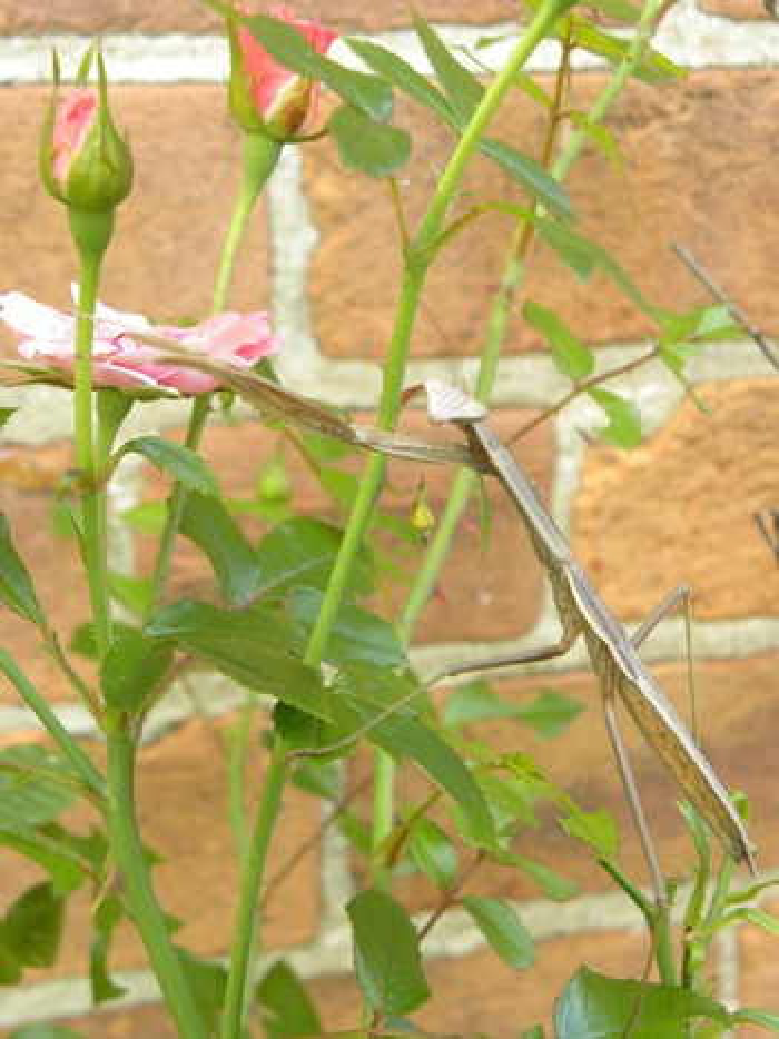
Along the camera's viewing axis, point (141, 65) is 19.1 inches out.
Along the camera's viewing axis, the green leaf at (245, 648) is 11.7 inches out.
Along the camera's viewing axis, the green stem at (223, 281) is 13.3 inches out.
Along the camera's viewing axis, the brown mantis body at (561, 581) is 13.8 inches out.
Along the camera's viewing axis, the closed rose bud at (85, 145) is 11.8 inches out.
